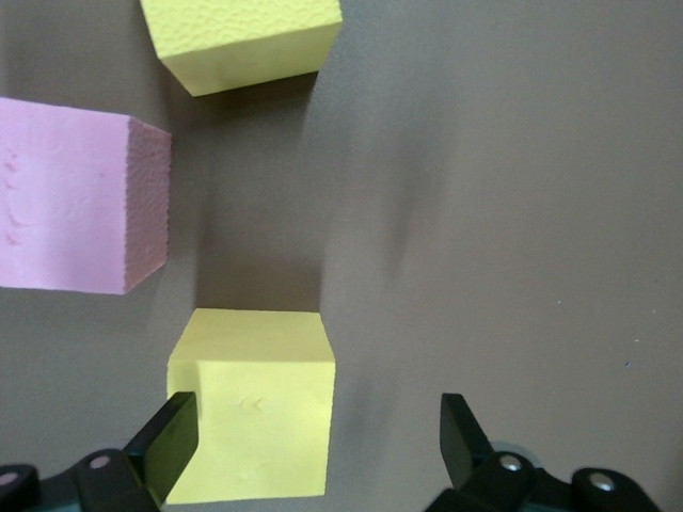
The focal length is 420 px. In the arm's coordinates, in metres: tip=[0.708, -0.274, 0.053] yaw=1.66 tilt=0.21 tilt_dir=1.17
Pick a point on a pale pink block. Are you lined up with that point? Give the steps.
Pale pink block: pixel (80, 197)
Where the gripper would land: (318, 416)
Gap right in the image ≈ -0.075 m
Gap up in the image ≈ 0.088 m
Image right, in the arm's axes = (cos(yaw), sin(yaw)) = (cos(1.66), sin(1.66)) = (-0.089, 0.996)
Image up, in the arm's axes = (-sin(yaw), cos(yaw)) = (-0.996, -0.089)
Move = gap right × image right + gap up × image up = -0.075 × (-0.089, 0.996) + 0.088 × (-0.996, -0.089) = (-0.081, -0.083) m
Goal = tip + move = (0.708, -0.274) + (-0.081, -0.083) = (0.627, -0.357) m
Length of the move = √((-0.081)² + (-0.083)²) = 0.116 m
Lined up (within 0.02 m)? 0.116 ≥ 0.02, so no
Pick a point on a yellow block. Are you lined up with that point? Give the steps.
Yellow block: pixel (251, 411)
Where the gripper would land: (318, 416)
Gap right in the image ≈ -0.026 m
Gap up in the image ≈ 0.006 m
Image right, in the arm's axes = (cos(yaw), sin(yaw)) = (cos(1.66), sin(1.66)) = (-0.089, 0.996)
Image up, in the arm's axes = (-sin(yaw), cos(yaw)) = (-0.996, -0.089)
Move = gap right × image right + gap up × image up = -0.026 × (-0.089, 0.996) + 0.006 × (-0.996, -0.089) = (-0.004, -0.026) m
Goal = tip + move = (0.708, -0.274) + (-0.004, -0.026) = (0.704, -0.300) m
Length of the move = √((-0.004)² + (-0.026)²) = 0.026 m
Lined up (within 0.02 m)? 0.026 ≥ 0.02, so no
